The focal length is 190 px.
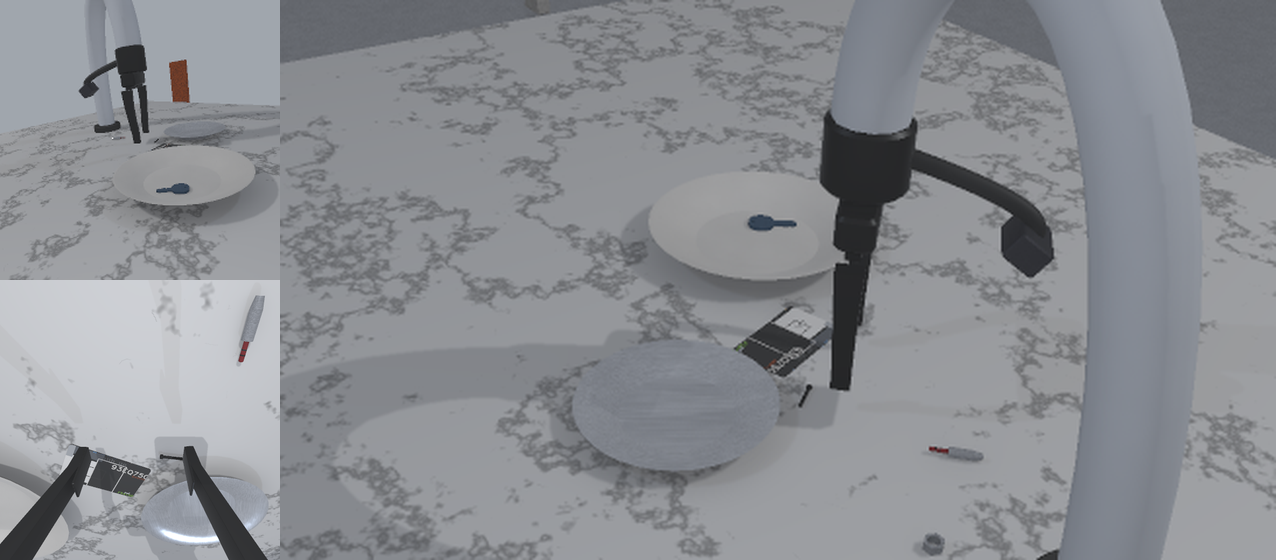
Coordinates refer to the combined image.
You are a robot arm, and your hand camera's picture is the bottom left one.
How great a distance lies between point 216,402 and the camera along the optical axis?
0.488 feet

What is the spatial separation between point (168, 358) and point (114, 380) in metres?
0.04

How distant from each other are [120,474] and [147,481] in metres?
0.03

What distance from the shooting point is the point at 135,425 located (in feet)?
0.54

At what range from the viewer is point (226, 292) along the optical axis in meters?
0.11

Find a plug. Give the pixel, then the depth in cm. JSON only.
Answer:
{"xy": [251, 324], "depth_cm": 10.9}

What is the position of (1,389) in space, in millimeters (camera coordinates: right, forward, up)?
(-107, 152, 24)

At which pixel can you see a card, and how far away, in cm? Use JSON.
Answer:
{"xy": [110, 472], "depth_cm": 20.1}

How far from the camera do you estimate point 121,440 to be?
17.6cm

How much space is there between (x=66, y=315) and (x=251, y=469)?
0.712 ft

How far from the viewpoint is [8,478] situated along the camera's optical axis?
213 mm

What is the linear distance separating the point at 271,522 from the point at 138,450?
9.16 inches

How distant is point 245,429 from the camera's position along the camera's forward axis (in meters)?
0.16

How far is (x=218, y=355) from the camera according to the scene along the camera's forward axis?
0.13 metres

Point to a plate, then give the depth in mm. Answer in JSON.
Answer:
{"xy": [189, 516], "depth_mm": 241}

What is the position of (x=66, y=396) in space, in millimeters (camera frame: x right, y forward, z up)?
(-58, 153, 19)

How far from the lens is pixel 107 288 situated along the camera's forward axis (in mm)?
111

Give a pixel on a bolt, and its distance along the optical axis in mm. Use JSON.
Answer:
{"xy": [170, 457], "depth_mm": 182}
